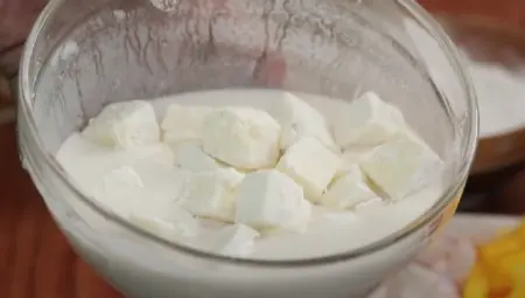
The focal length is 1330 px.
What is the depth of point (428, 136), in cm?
53.9
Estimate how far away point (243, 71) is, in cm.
57.6
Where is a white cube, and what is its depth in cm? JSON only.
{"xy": [242, 137], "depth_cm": 49.6}
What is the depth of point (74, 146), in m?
0.510
